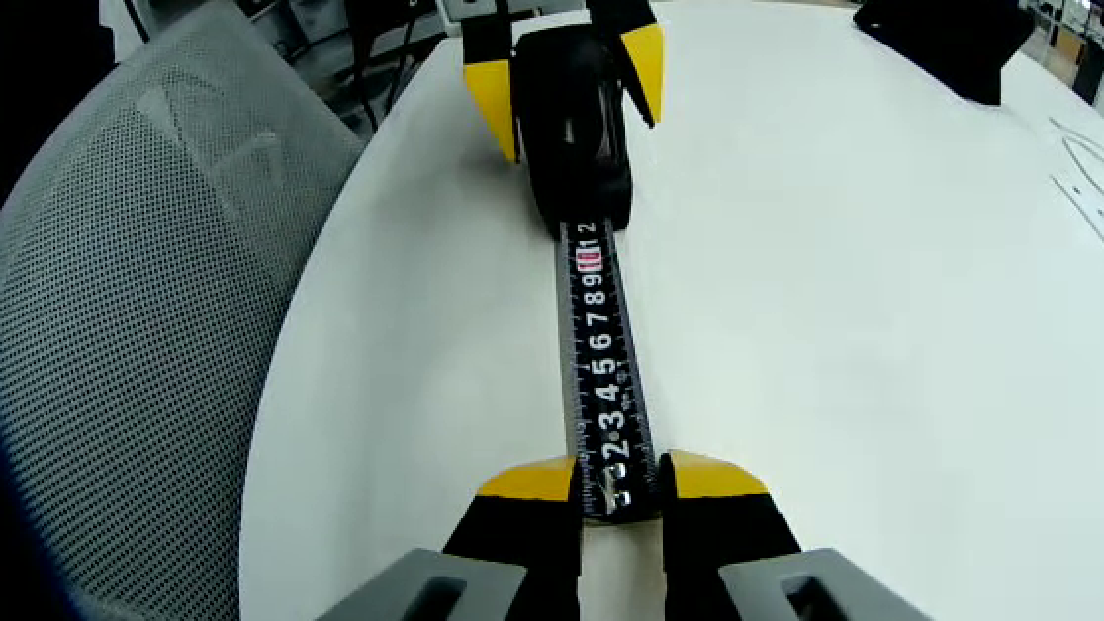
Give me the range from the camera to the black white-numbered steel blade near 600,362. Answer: approximately 13.8 centimeters
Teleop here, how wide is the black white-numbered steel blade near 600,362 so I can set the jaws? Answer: approximately 2.4 centimeters
